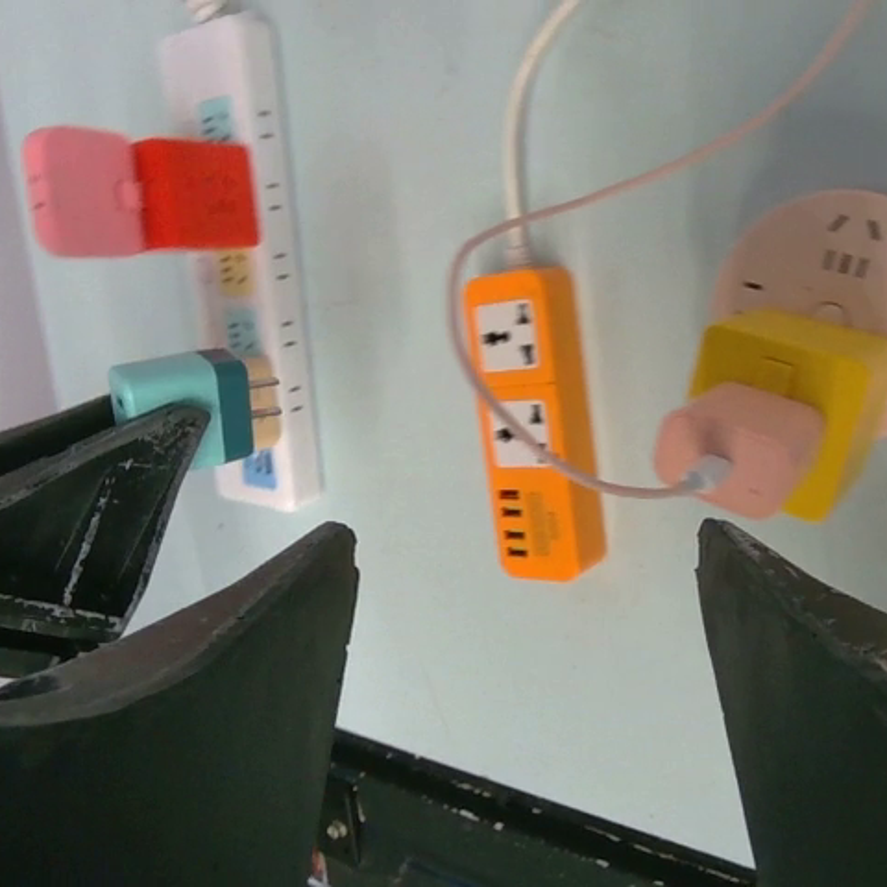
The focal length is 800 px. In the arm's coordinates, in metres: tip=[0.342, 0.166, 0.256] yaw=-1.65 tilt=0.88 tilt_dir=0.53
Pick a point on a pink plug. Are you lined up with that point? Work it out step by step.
Pink plug: pixel (738, 424)
Spot straight below the gripper: (736, 443)
Error right in the picture ≈ -0.001 m
Error up in the picture ≈ 0.005 m
Picture right, in the arm's axes = (cos(yaw), sin(yaw)) = (cos(-1.65), sin(-1.65)) = (-0.079, -0.997)
Picture up, in the arm's axes = (-sin(yaw), cos(yaw)) = (0.997, -0.079)
Move = error right × picture right + error up × picture up = -0.001 × (-0.079, -0.997) + 0.005 × (0.997, -0.079) = (0.005, 0.001) m
Goal = tip + move = (0.342, 0.166) + (0.005, 0.001) = (0.347, 0.167) m
Distance to move = √(0.005² + 0.001²) = 0.005 m
Lined up (within 0.02 m)? 0.005 < 0.02, so yes
